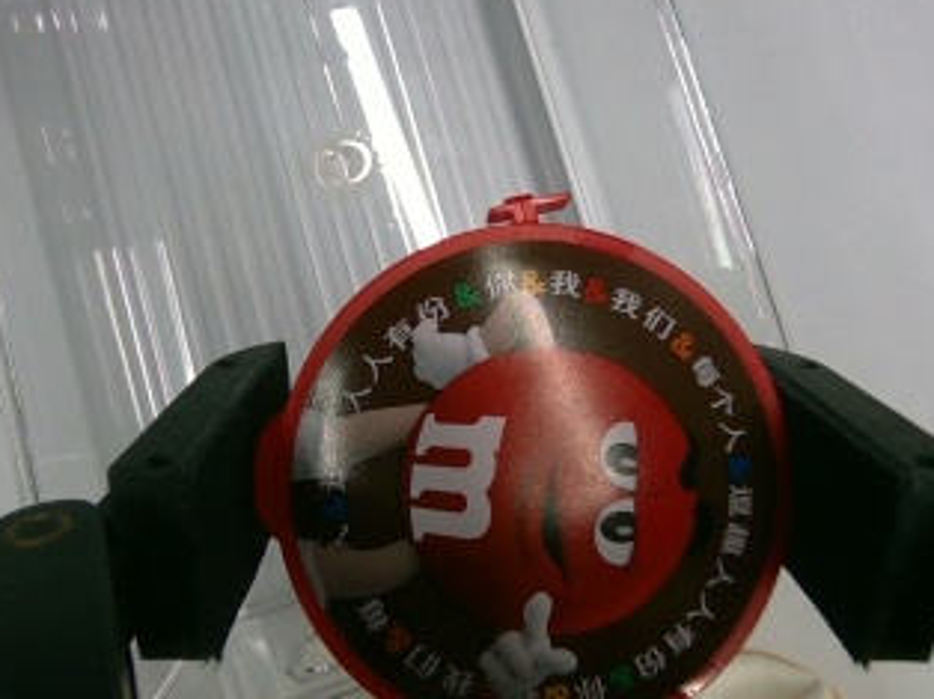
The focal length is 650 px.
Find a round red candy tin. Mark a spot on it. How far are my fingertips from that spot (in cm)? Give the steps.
Where the fingertips would meet: pixel (504, 379), depth: about 11.2 cm
Round red candy tin: pixel (527, 486), depth: about 6.8 cm
Forward = object depth - fingertip depth = 6.8 - 11.2 = -4.4 cm
Right of the fingertips: about -0.1 cm
Down from the fingertips: about 0.9 cm
Straight-line distance = sqrt(forward^2 + right^2 + down^2) = sqrt((-4.4)^2 + (-0.1)^2 + 0.9^2) = 4.5 cm
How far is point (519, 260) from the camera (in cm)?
6.9
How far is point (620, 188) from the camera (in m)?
0.221
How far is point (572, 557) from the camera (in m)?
0.068
